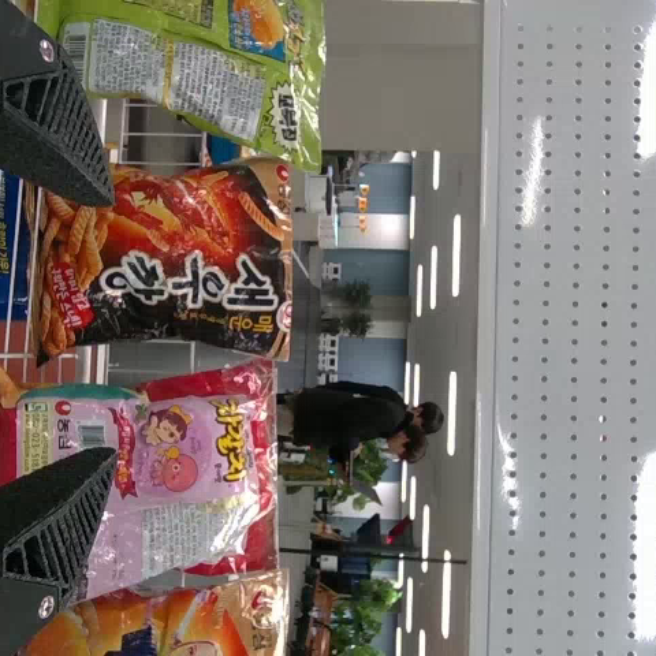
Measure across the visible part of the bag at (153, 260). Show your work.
Actual size ≈ 18.8 cm
Endpoints: (37, 262), (290, 258)
Size in the image = √((290 - 37)² + (262 - 258)²) = 253 px
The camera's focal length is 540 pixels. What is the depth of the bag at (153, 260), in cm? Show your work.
Distance from the camera = focal length × actual size / size in the image = 540 × 18.8 / 253 = 40.1 cm
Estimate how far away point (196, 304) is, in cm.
41.3
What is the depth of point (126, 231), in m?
0.391
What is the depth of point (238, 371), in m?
0.467
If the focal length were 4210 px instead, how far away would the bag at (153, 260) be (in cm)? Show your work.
Distance from the camera = focal length × actual size / size in the image = 4210 × 18.8 / 253 = 312.8 cm
